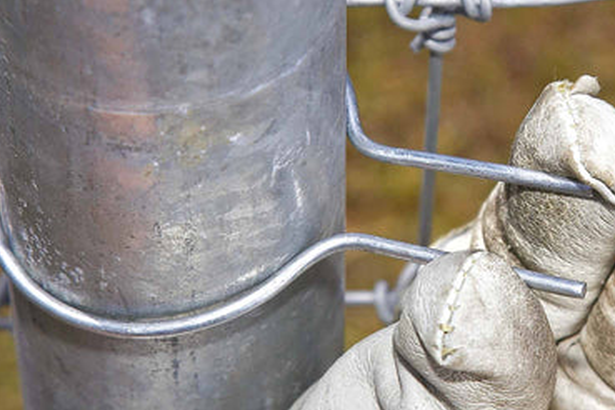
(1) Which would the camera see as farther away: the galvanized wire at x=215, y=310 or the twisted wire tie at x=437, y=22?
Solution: The twisted wire tie
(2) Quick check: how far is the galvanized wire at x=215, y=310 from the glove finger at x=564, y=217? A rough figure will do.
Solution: 6 cm
